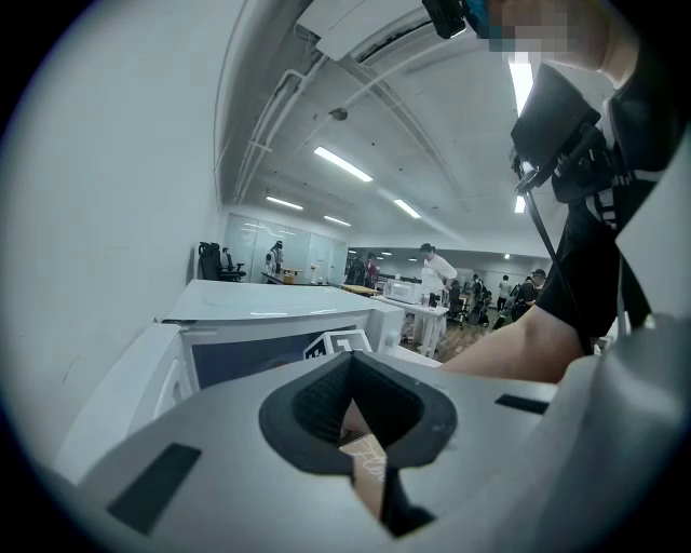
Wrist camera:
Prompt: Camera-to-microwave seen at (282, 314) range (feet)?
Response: 0.7 ft.

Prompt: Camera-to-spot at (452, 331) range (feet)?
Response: 10.4 ft.

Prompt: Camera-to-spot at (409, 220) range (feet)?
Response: 18.0 ft.

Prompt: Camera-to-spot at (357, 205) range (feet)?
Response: 18.2 ft.

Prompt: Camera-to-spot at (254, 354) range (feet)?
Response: 0.7 ft.

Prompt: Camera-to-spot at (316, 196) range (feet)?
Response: 16.7 ft.

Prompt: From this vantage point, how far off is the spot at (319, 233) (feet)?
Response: 17.4 ft.

